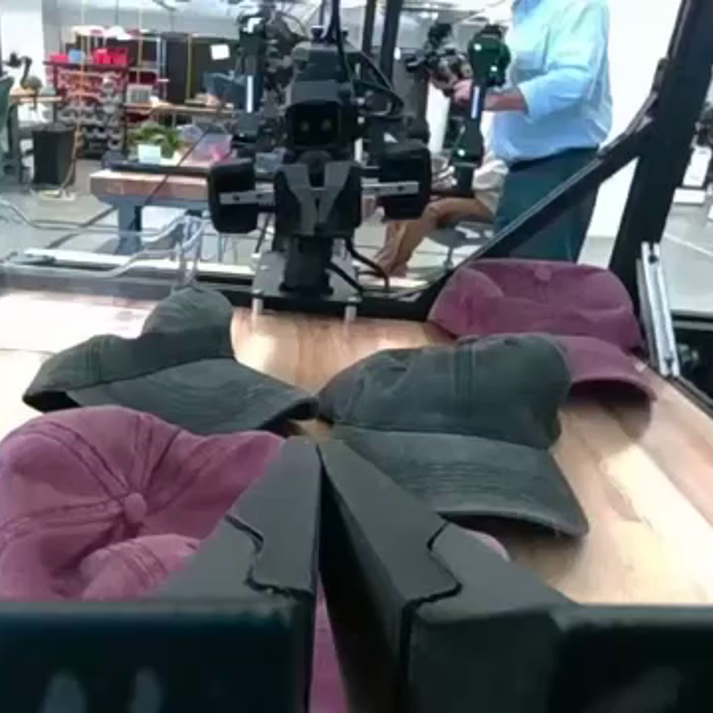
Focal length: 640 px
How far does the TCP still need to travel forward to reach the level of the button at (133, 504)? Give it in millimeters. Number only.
200
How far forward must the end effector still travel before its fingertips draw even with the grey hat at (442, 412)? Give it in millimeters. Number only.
320
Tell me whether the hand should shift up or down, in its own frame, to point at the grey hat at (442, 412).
down
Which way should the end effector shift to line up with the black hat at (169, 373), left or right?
left
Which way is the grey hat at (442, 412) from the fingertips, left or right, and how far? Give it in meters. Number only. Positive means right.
+0.113
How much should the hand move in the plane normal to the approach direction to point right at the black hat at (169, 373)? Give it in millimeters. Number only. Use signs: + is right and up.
-82, -108
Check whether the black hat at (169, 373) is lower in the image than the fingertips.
no
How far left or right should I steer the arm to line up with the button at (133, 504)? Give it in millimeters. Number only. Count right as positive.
-83
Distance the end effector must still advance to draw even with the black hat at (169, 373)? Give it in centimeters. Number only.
32.9
